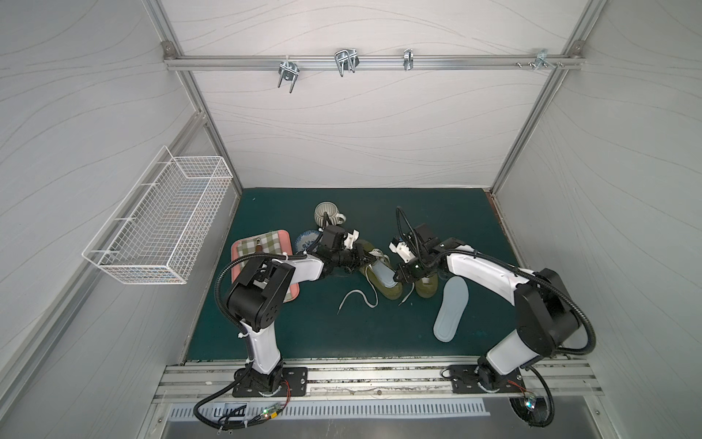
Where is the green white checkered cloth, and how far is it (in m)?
(271, 243), 1.037 m
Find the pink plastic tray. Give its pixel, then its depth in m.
(285, 237), 1.063 m
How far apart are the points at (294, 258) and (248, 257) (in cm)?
13.9
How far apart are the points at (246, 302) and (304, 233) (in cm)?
52.9
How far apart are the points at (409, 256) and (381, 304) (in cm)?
20.9
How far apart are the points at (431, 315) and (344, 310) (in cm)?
28.3
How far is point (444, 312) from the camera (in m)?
0.87
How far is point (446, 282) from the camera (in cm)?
94.0
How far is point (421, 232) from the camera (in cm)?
72.4
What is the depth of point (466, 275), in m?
0.60
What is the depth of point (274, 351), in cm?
63.7
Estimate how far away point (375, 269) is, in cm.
91.9
